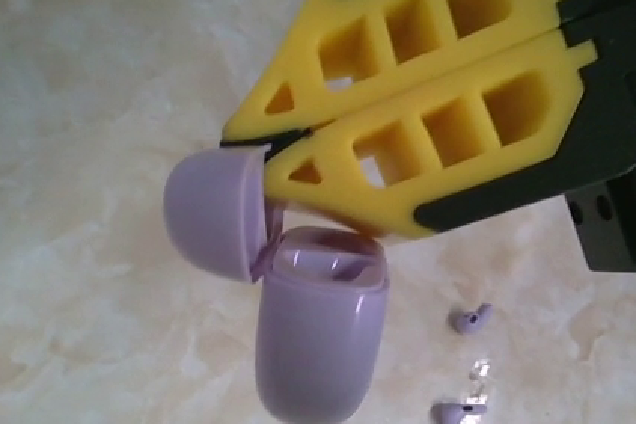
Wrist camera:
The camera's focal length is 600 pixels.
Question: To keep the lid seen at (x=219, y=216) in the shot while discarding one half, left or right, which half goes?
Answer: Right.

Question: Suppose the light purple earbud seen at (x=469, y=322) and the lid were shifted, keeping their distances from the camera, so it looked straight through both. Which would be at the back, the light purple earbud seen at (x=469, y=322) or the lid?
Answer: The light purple earbud.

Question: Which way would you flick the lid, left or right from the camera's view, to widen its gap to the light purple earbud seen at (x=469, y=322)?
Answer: Left.

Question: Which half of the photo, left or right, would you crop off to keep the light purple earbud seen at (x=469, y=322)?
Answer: Left.

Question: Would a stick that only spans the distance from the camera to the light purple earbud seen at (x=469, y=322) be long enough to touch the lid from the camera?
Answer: Yes.

